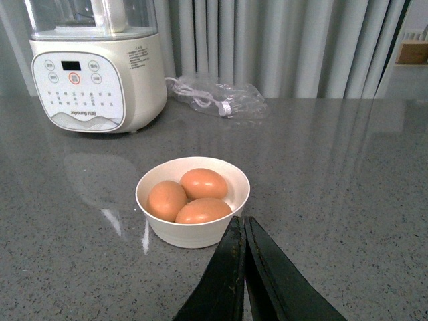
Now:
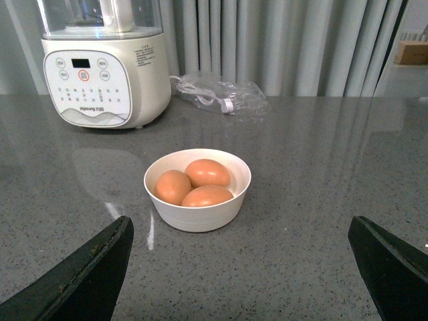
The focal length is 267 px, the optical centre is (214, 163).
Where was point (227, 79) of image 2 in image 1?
[224, 81]
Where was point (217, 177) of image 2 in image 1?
[214, 188]
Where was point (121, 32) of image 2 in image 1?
[113, 33]
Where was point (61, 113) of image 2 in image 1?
[51, 117]
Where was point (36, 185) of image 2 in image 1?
[23, 195]
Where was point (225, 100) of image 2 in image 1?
[223, 103]
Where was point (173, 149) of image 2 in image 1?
[168, 155]
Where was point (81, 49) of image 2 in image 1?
[72, 50]
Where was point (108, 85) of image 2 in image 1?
[99, 88]
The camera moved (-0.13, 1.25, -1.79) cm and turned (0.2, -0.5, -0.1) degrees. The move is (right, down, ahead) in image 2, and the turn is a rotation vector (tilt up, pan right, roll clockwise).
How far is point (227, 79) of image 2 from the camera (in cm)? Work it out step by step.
In image 1: (224, 81)
Lens distortion: small
With the camera's turn undone = (224, 81) rotated by (-0.2, 0.5, 0.1) degrees = (226, 82)
Shift in y = 82 - 79 = 3 px, too small to triangulate
Estimated depth ≈ 70.3 cm
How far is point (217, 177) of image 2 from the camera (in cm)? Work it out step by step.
In image 1: (214, 188)
Lens distortion: small
With the camera's turn undone = (214, 188) rotated by (-0.2, 0.5, 0.1) degrees = (216, 189)
Shift in y = 189 - 177 = 12 px
Pixels from centre = 189 - 163 = 26 px
Depth = (focal length · move down - pixels from centre · move ahead) / shift = (267 · 1.25 - 26 · (-1.79)) / 12 = (333.75 - (-46.54)) / 12 = 380.29 / 12 = 31.7 cm
